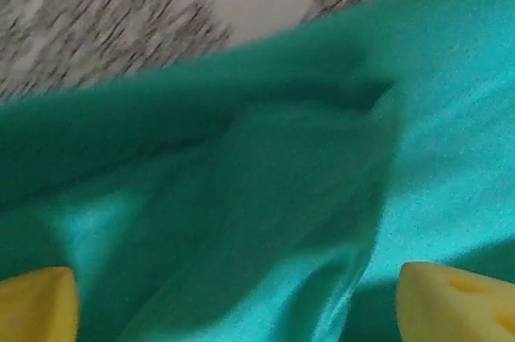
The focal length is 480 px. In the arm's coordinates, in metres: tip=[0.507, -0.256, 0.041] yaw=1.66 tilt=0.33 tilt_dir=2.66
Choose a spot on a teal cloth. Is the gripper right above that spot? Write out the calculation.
Teal cloth: at (236, 202)
Where the gripper would land: (237, 285)
Error right in the picture ≈ 0.001 m
Error up in the picture ≈ 0.016 m
Picture right, in the arm's axes = (cos(yaw), sin(yaw)) = (cos(1.66), sin(1.66)) = (-0.089, 0.996)
Picture up, in the arm's axes = (-sin(yaw), cos(yaw)) = (-0.996, -0.089)
Move = error right × picture right + error up × picture up = 0.001 × (-0.089, 0.996) + 0.016 × (-0.996, -0.089) = (-0.016, 0.000) m
Goal = tip + move = (0.507, -0.256) + (-0.016, 0.000) = (0.491, -0.256) m
Distance to move = √((-0.016)² + 0.000²) = 0.016 m
Lined up (within 0.02 m)? 0.016 < 0.02, so yes
